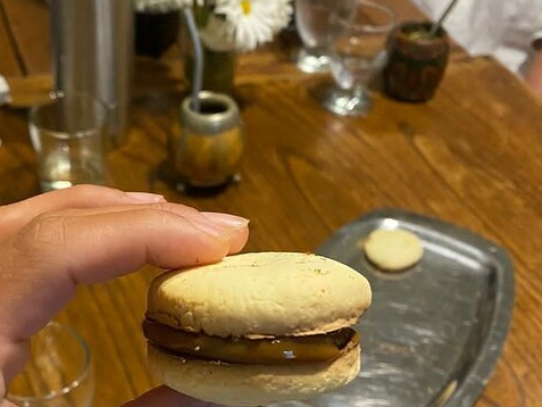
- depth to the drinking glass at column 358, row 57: 1.373 meters.
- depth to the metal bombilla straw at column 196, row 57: 1.215 meters.
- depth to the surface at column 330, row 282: 0.856 meters.
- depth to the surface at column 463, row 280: 1.148 meters.
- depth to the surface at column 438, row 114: 1.348 meters.
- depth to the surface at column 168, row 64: 1.423 meters.
